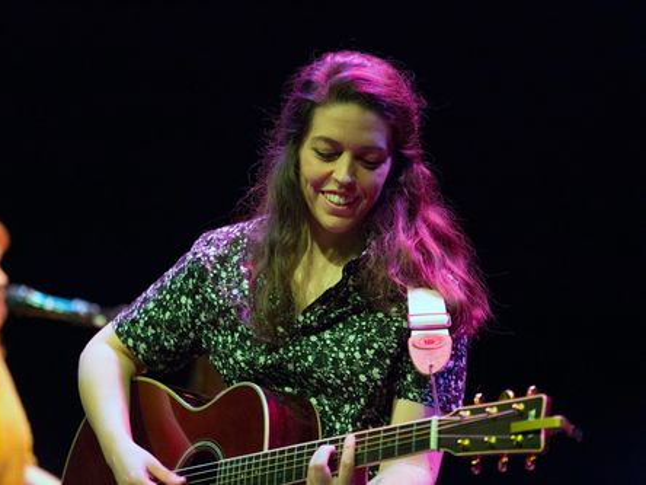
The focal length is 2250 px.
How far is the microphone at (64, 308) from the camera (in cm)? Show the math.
Edge pixels: (6, 295), (108, 321)
Physical size parallel to the image plane: about 21.6 cm
Size in the image = sqrt((108 - 6)^2 + (321 - 295)^2) = 105 px
Depth = focal length * physical size / size in the image = 2250 * 21.6 / 105 = 462.9 cm
